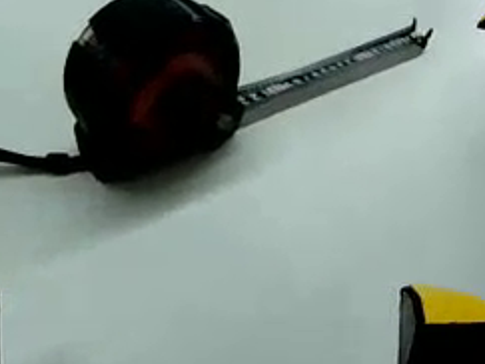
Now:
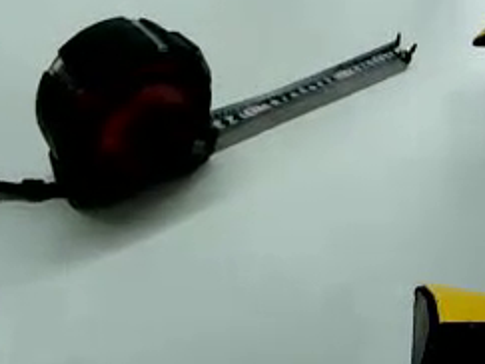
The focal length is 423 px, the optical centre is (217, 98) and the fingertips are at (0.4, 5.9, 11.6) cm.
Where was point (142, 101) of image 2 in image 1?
[173, 71]
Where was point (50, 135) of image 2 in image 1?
[78, 105]
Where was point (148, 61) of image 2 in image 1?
[181, 30]
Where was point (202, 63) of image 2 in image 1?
[232, 35]
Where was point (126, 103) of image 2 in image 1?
[158, 72]
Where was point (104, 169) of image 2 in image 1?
[130, 141]
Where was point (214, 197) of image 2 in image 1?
[238, 173]
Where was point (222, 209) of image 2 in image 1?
[247, 184]
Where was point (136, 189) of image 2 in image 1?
[162, 163]
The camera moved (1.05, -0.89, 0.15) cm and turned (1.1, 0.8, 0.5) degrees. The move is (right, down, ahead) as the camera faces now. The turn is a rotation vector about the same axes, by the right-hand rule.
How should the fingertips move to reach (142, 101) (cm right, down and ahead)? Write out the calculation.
Same point in image 1: (173, 71)
Lens distortion: small
With the camera's turn undone = (173, 71) rotated by (-1.1, -0.8, -0.5) degrees = (167, 80)
Parallax in x = 167 - 142 = 25 px
Pixels from centre = 167 - 217 = -50 px
Depth = (focal length * move right - pixels from centre * move ahead) / parallax = (423 * 1.05 - (-50) * 0.15) / 25 = (444.15 - (-7.5)) / 25 = 451.65 / 25 = 18.1 cm
Right of the camera = (x - centre x) * depth / focal length = (142 - 217) * 18.1 / 423 = -3.2 cm
Down from the camera = (y - centre y) * depth / focal length = (101 - 98) * 18.1 / 423 = 0.1 cm
Offset = (right, down, depth) - fingertips = (-3.2, 0.1, 18.1) - (0.4, 5.9, 11.6) = (-3.6, -5.8, 6.5) cm
Between the fingers? no
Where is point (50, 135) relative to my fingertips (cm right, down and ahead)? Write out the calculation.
Same point in image 1: (78, 105)
Lens distortion: too large to triangulate
Estimated depth: about 17.7 cm
Right of the camera: about -7.4 cm
Down from the camera: about 1.6 cm
Offset = (right, down, depth) - fingertips = (-7.4, 1.6, 17.7) - (0.4, 5.9, 11.6) = (-7.8, -4.3, 6.1) cm
Between the fingers? no
